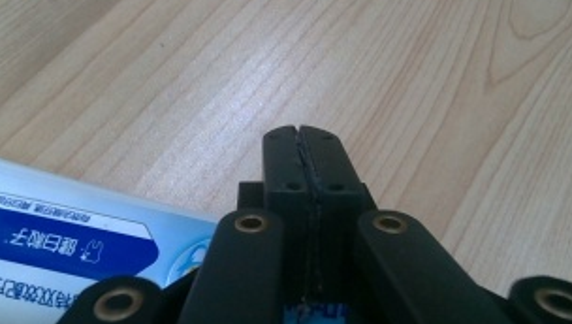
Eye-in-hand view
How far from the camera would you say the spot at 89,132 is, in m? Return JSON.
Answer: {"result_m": 0.129}
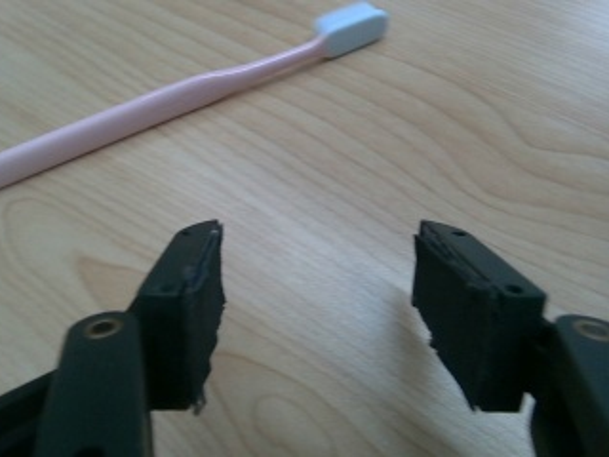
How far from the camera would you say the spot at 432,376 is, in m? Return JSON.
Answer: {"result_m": 0.116}
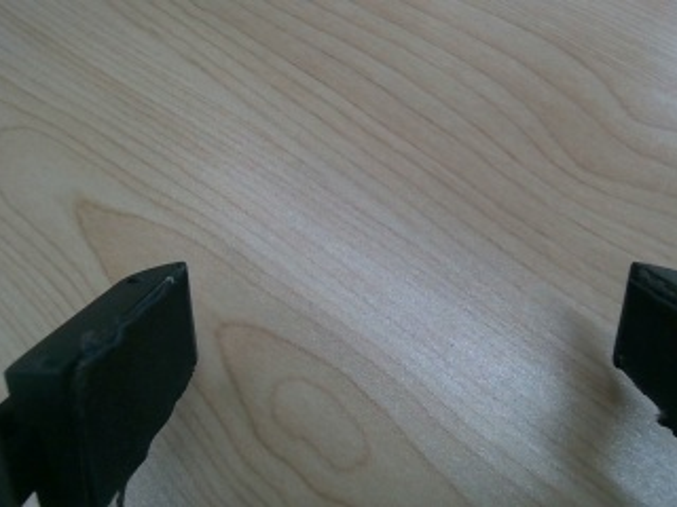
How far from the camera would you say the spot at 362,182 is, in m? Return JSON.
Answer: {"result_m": 0.126}
